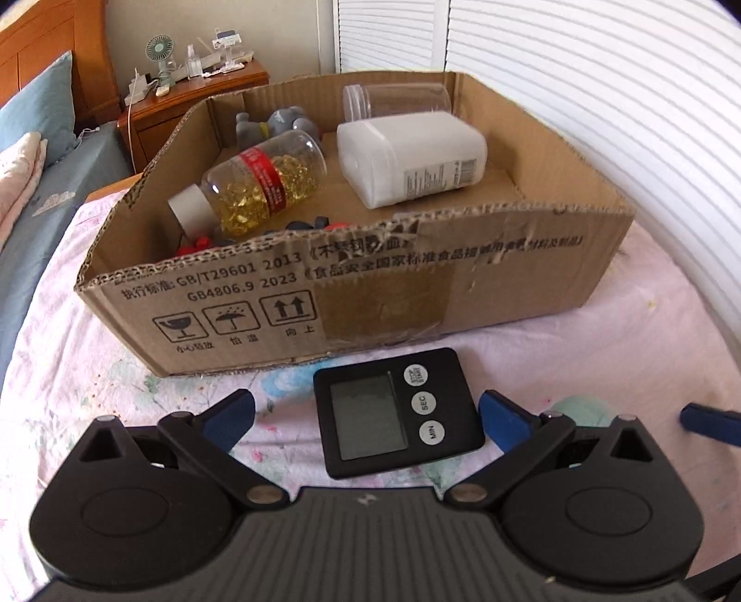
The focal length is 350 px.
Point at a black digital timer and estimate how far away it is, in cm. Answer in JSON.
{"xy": [396, 412], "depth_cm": 14.5}
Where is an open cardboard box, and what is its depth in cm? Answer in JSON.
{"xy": [463, 287], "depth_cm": 14.1}
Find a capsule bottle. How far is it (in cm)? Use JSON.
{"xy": [260, 185], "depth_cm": 17.5}
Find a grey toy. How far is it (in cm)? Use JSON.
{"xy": [278, 123], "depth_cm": 23.7}
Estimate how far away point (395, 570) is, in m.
0.04
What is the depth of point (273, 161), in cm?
17.7
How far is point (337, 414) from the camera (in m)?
0.14
